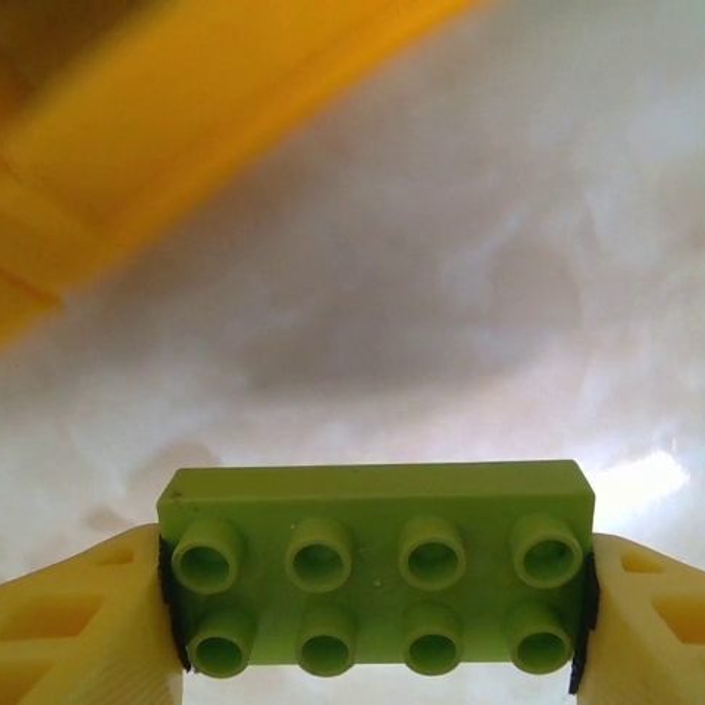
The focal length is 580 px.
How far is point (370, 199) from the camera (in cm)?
13.3
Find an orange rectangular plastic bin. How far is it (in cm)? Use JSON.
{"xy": [77, 121], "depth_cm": 8.9}
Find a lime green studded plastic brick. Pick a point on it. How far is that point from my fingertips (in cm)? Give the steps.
Where the fingertips would meet: at (380, 568), depth ≈ 9.4 cm
Lime green studded plastic brick: at (429, 569), depth ≈ 8.1 cm
Ahead = object depth - fingertip depth = 8.1 - 9.4 = -1.3 cm
Right of the fingertips ≈ 0.7 cm
Down from the fingertips ≈ -0.4 cm
Straight-line distance = √(ahead² + right² + down²) = √((-1.3)² + 0.7² + (-0.4)²) = 1.5 cm
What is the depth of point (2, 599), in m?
0.069
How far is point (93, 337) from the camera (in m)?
0.138
